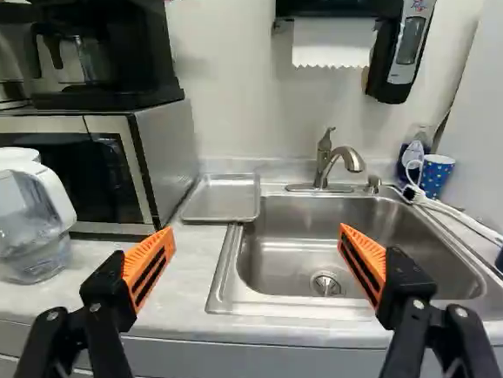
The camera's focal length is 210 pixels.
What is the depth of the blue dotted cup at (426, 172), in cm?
68.2
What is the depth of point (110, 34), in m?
0.468
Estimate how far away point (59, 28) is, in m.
0.428
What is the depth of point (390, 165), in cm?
82.6
